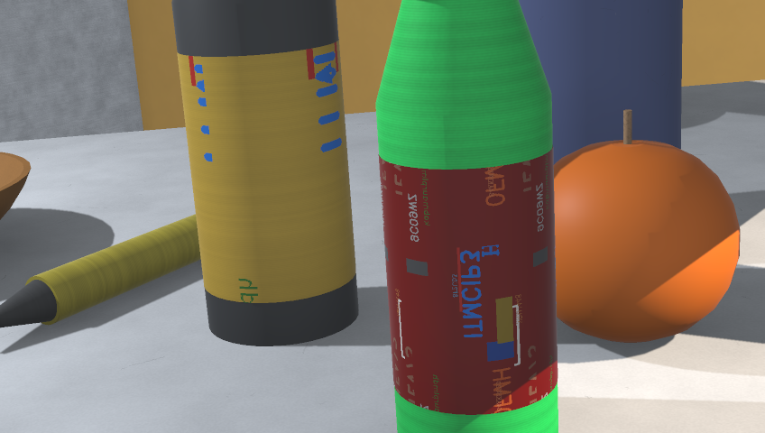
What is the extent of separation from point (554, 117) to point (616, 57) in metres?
0.03

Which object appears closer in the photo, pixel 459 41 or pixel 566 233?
pixel 459 41

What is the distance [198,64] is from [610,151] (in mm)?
127

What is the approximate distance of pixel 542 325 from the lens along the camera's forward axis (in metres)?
0.26

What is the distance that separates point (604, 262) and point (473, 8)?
0.10 metres

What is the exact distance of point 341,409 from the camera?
0.30m

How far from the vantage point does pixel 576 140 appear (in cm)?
38.6

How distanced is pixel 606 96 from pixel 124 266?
0.19m

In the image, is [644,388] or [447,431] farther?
[644,388]

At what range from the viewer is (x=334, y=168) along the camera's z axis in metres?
0.35

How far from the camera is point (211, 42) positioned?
0.33m

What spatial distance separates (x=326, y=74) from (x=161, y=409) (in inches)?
4.46

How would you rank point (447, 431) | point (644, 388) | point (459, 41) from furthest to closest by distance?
1. point (644, 388)
2. point (447, 431)
3. point (459, 41)

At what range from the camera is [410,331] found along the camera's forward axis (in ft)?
0.87

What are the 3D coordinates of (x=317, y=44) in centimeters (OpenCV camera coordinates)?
(-2.0, -5.3, 33.4)

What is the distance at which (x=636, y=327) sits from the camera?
1.033 ft

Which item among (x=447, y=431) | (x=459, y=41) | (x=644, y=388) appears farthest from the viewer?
(x=644, y=388)

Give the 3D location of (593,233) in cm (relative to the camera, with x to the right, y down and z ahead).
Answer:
(6.0, 0.5, 30.7)

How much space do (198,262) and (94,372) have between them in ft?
0.35

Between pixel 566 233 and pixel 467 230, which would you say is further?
pixel 566 233

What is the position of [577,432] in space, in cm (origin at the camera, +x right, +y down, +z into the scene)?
(5.1, 5.6, 28.2)

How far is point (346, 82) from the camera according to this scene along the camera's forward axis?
3.25 metres

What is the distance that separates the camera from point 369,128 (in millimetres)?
684
